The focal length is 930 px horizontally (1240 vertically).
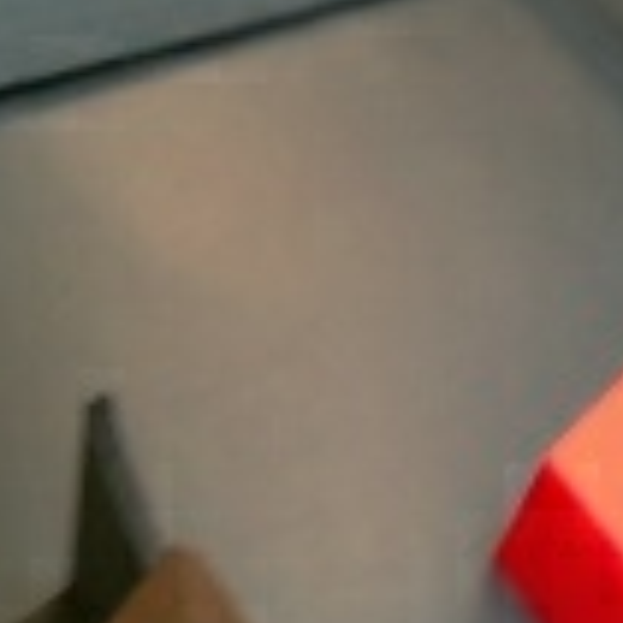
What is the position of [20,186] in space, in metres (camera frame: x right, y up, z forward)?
(-0.112, 0.037, 0.380)

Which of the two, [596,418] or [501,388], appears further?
[501,388]

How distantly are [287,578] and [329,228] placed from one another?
135 millimetres

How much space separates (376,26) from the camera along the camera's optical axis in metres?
0.51

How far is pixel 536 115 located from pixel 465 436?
0.626 feet

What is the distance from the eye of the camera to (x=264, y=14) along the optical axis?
1.552 feet

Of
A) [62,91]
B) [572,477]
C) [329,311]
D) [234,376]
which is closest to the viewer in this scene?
[572,477]

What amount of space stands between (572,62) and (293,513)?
316 mm

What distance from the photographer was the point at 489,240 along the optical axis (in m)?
0.44

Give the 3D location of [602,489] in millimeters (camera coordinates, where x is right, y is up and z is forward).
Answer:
(99, -46, 306)

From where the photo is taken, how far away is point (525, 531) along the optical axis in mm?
326

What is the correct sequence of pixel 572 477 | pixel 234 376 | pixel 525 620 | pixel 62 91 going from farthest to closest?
pixel 62 91, pixel 234 376, pixel 525 620, pixel 572 477

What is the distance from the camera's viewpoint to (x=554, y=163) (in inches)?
19.16

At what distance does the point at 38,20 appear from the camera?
405mm

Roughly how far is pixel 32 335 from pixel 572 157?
29.1cm

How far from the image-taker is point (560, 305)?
1.405 ft

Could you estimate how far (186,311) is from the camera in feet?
1.21

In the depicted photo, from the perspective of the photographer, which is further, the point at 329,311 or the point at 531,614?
the point at 329,311

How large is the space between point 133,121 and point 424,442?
16.6cm

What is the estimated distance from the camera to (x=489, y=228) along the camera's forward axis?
1.452 ft

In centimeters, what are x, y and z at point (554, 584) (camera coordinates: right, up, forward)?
(8.6, -7.3, 32.1)

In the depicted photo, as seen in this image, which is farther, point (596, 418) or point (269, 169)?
point (269, 169)

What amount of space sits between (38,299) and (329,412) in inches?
4.36
